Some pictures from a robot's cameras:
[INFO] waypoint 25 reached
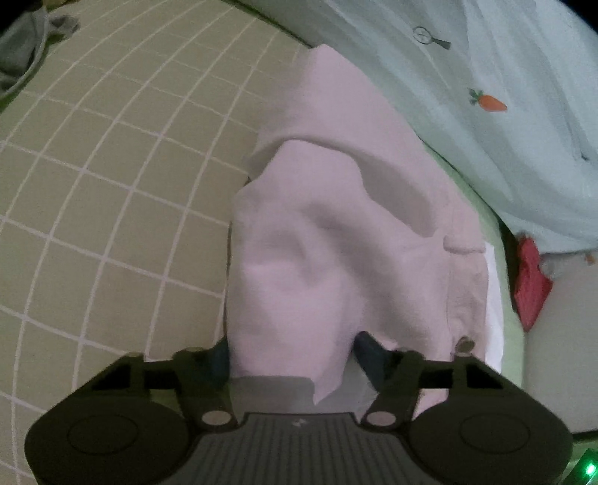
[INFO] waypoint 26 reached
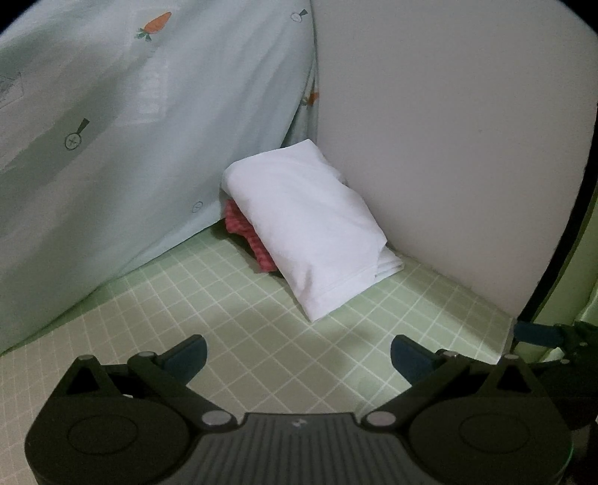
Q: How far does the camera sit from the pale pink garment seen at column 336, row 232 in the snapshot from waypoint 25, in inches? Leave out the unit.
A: 5.3
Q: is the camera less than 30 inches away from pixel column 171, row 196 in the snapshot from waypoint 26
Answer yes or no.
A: yes
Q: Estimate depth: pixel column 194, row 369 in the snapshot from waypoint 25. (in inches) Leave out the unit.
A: 3.3
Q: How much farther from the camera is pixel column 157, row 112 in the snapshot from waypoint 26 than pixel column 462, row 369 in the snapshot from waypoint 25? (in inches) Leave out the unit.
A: 10.3
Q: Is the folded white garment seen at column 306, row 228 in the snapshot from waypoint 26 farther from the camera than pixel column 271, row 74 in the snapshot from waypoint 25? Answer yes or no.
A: yes
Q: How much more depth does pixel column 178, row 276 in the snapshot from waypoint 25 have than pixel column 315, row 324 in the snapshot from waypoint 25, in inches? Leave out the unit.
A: 1.3
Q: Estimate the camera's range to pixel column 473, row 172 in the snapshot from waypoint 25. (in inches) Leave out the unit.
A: 17.5
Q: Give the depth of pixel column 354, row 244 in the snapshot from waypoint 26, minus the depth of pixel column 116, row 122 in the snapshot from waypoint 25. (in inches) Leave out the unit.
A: 12.1
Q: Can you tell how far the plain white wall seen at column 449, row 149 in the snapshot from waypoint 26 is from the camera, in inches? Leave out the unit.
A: 14.6
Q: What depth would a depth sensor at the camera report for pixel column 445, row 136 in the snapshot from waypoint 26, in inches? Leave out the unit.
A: 14.3
